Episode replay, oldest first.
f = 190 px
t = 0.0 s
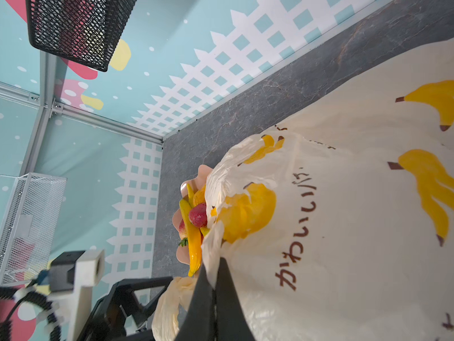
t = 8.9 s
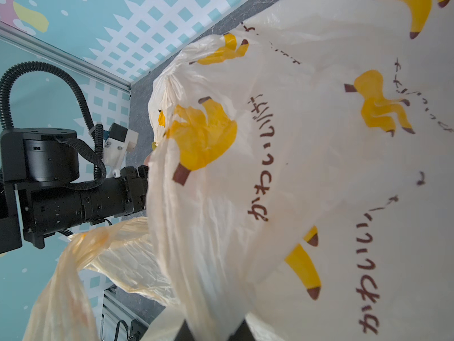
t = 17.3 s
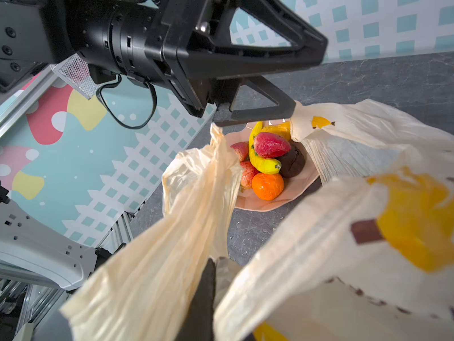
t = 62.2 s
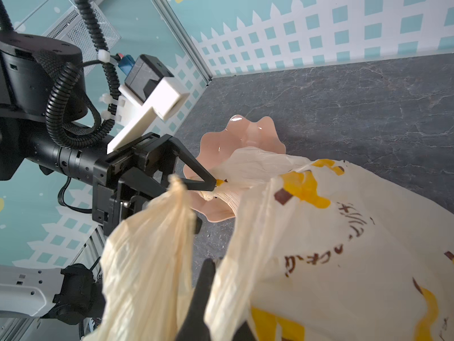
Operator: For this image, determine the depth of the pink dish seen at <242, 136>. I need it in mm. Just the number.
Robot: 480
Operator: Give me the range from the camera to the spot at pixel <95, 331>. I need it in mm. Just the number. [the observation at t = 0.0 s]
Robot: 220
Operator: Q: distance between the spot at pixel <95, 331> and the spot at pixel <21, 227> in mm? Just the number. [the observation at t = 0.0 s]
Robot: 416
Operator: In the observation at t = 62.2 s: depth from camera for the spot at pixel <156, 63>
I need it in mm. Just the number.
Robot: 152
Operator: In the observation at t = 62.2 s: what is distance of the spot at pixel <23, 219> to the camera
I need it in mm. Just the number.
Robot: 531
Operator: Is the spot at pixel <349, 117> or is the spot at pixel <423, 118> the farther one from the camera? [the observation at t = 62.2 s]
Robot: spot at pixel <349, 117>
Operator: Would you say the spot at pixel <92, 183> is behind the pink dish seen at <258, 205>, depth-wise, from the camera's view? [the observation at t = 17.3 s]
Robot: yes
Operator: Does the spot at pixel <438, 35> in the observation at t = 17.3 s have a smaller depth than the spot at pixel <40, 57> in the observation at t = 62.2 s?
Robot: no
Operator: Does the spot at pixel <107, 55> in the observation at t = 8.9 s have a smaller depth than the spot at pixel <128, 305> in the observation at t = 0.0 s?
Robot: no
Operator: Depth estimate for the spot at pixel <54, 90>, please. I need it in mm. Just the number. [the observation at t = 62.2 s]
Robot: 146
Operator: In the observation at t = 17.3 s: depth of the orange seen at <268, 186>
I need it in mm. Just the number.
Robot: 358
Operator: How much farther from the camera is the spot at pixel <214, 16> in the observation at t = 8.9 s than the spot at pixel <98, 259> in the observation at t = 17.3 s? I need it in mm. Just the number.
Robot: 115
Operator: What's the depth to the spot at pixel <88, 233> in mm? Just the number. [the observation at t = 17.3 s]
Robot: 659
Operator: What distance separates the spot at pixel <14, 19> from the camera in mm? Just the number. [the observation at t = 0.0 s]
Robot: 366
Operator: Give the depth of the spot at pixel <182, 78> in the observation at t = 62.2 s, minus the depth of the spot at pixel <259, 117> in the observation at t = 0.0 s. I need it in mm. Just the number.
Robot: 306
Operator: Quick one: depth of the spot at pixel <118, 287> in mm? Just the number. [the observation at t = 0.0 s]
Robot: 272
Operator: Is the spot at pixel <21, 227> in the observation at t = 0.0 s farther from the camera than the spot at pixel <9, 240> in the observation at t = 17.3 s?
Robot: yes
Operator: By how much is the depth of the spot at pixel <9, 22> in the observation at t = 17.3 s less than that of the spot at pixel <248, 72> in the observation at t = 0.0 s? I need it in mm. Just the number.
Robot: 401
